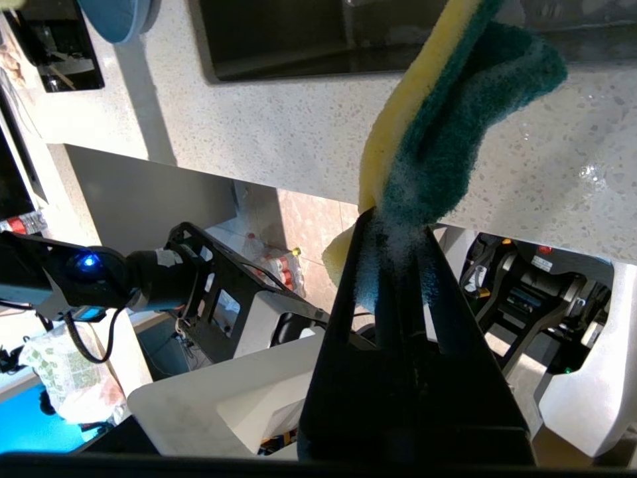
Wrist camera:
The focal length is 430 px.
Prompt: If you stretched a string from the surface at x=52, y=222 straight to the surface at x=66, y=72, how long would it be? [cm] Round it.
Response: around 70 cm

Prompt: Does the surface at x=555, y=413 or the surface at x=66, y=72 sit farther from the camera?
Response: the surface at x=555, y=413

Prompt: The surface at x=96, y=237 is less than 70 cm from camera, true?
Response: no

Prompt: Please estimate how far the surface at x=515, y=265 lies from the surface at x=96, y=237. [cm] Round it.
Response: around 107 cm

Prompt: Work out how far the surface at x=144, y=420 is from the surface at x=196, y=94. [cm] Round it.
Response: around 33 cm

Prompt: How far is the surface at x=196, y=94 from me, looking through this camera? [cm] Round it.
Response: around 47 cm

